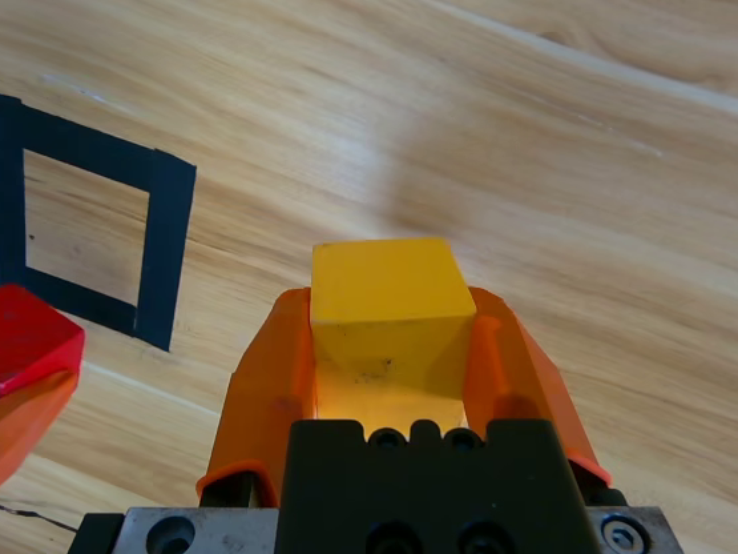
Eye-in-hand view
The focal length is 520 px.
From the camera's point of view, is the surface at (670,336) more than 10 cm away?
yes
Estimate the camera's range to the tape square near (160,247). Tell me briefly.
I'd say 23.9 cm.
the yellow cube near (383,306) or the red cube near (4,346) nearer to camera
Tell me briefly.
Should be the yellow cube.
